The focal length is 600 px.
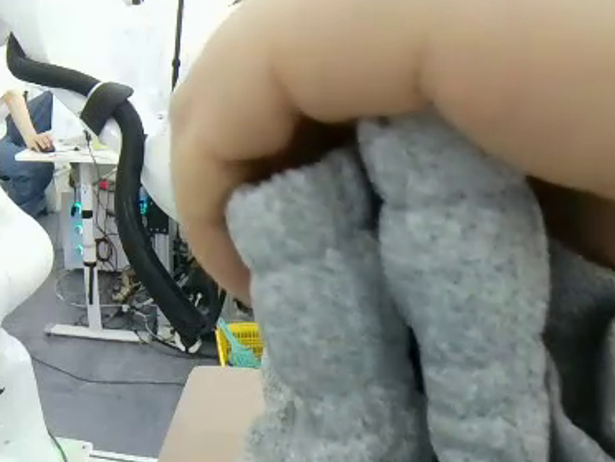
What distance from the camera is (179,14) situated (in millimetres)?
2392

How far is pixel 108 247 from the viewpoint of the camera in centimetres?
251.5

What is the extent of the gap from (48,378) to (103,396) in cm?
27.1

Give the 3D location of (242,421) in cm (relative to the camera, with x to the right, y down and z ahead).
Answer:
(-9.1, 25.2, 77.5)

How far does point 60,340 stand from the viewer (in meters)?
2.469

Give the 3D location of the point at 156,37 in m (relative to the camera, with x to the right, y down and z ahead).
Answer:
(-0.658, -0.840, 2.459)

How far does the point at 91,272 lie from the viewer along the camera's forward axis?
2458 millimetres

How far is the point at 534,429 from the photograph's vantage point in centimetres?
6.8

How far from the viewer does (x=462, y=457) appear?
0.070 m

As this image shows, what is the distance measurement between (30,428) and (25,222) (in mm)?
267

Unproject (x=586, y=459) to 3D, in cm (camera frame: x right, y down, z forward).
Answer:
(4.1, 3.3, 7.8)

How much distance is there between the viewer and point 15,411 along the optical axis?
0.683m

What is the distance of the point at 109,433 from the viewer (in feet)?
6.352

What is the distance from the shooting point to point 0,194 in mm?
693
